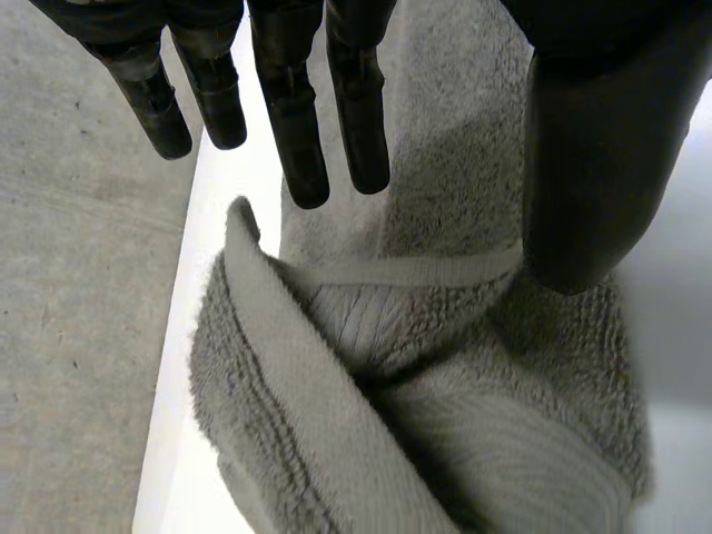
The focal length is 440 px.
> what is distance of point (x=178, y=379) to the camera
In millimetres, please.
approximately 522 mm
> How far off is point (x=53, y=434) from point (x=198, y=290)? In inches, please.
approximately 9.5 in
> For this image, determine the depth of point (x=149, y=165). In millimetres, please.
approximately 641 mm
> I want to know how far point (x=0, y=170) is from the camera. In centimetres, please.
approximately 53.2 cm
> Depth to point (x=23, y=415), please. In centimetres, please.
approximately 50.6 cm
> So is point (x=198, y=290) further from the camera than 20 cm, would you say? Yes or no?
yes
